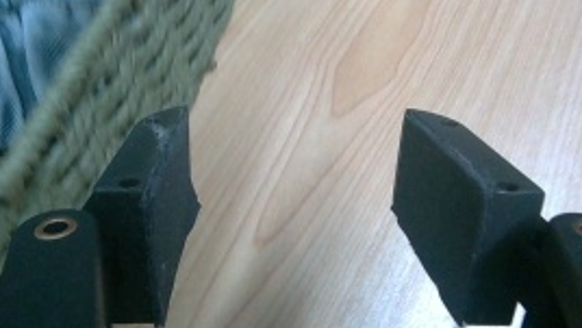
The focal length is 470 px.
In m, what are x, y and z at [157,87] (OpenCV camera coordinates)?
(-0.044, -0.025, 0.152)

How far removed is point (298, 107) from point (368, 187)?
0.042m

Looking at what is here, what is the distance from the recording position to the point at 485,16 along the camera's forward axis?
218 mm

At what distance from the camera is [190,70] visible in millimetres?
175

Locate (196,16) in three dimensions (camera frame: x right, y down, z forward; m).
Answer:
(-0.035, -0.055, 0.170)

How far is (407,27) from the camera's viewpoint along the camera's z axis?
0.695ft

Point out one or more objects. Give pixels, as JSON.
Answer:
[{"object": "denim", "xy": [7, 66]}]

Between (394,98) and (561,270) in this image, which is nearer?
(561,270)

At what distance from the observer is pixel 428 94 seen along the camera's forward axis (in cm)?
19.6

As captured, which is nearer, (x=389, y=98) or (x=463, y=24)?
(x=389, y=98)

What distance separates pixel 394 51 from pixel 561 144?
0.074 meters

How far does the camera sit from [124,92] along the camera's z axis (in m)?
0.134

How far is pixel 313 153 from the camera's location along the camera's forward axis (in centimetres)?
17.9

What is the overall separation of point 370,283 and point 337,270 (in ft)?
0.036

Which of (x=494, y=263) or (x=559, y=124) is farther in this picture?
(x=559, y=124)

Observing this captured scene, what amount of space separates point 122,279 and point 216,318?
0.078 meters

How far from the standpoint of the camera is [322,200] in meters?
0.171

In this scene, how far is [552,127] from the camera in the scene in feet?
0.629
